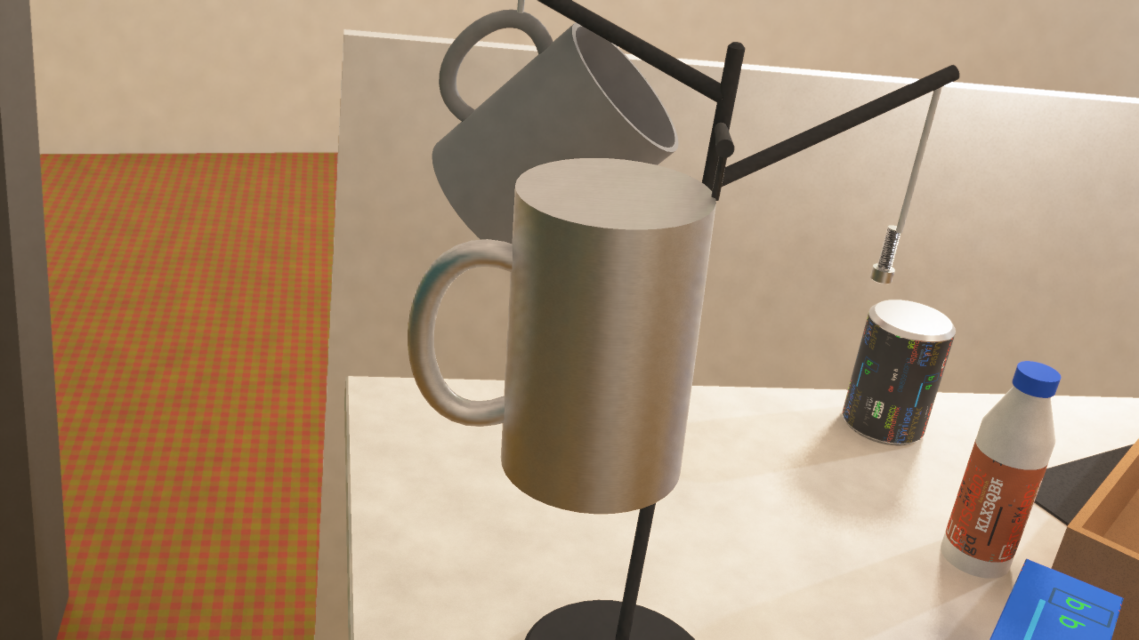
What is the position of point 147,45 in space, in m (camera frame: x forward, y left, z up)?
(3.372, 1.173, 0.763)

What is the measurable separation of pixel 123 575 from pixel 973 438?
4.455 feet

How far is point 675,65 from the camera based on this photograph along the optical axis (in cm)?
60.2

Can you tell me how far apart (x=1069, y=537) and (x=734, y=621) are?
24.1cm

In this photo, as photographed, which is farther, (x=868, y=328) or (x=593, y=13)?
(x=868, y=328)

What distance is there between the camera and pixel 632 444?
431 mm

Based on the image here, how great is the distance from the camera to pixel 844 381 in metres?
1.473

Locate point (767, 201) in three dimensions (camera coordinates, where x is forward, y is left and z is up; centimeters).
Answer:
(134.2, -21.9, 13.1)

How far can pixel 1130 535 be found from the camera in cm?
97.2

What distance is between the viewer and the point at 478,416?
457mm

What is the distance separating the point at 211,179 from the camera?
3397mm

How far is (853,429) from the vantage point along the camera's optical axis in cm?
107.2

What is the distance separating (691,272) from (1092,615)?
0.486 meters

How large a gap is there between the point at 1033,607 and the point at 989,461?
14.1 centimetres

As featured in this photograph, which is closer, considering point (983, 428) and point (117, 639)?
point (983, 428)

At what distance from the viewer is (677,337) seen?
1.382 feet

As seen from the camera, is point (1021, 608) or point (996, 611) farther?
point (996, 611)
